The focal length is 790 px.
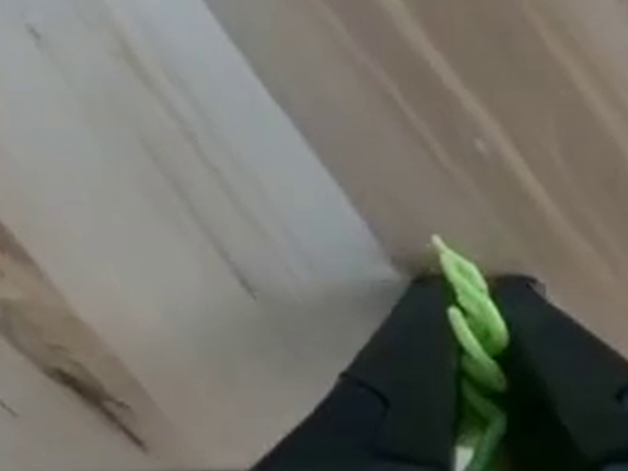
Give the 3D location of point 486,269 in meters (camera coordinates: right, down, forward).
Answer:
(0.024, 0.005, 0.108)

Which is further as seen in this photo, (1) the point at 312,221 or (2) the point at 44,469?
(2) the point at 44,469

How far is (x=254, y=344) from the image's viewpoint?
0.12m

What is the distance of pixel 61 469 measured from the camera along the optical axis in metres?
0.13

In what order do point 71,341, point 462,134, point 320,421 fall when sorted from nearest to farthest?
point 320,421 < point 462,134 < point 71,341

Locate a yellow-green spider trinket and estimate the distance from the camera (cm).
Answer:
[462,334], 8.7 cm

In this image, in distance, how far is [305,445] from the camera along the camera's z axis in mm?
64

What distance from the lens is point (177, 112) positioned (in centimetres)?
10.6

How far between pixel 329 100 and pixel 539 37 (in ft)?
0.09

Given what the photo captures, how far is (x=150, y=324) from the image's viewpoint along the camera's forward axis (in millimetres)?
120

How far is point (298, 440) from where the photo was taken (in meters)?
0.07

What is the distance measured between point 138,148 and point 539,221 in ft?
0.18

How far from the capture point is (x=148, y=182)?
0.11 metres

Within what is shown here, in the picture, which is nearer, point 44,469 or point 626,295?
point 626,295

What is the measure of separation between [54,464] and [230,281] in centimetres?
4.6

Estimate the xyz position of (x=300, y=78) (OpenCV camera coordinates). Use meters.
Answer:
(-0.001, -0.020, 0.101)

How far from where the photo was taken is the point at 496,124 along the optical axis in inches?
3.92

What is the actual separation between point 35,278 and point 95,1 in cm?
4.2
